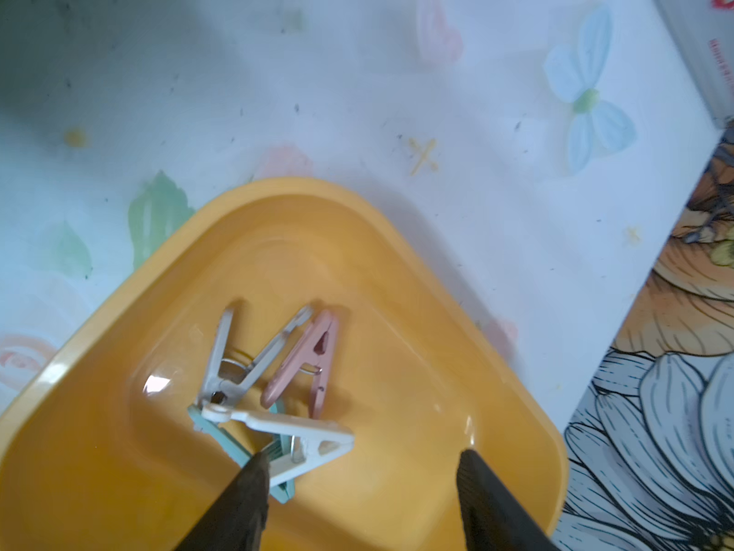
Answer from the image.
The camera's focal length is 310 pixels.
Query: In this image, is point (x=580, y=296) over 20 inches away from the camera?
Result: no
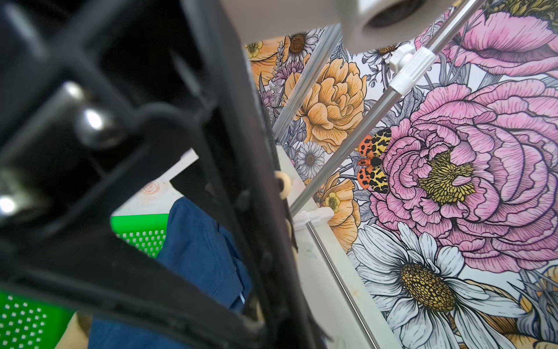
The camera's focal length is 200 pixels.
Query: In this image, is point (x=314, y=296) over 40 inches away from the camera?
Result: no
